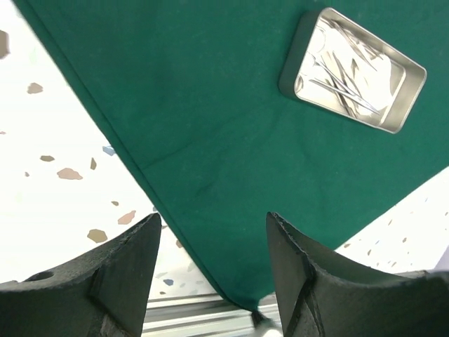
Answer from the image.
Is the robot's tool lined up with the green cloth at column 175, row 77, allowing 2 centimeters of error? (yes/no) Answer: No
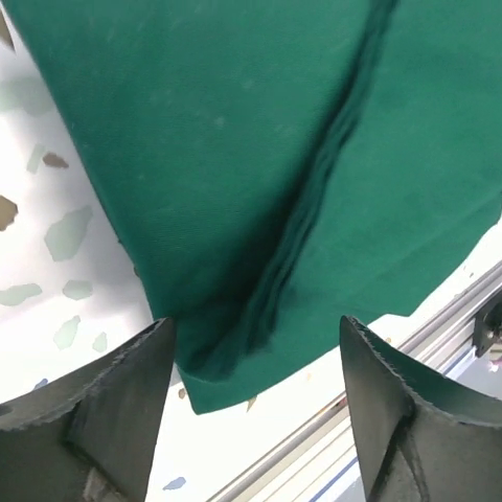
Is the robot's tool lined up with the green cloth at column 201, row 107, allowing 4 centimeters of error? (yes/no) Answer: No
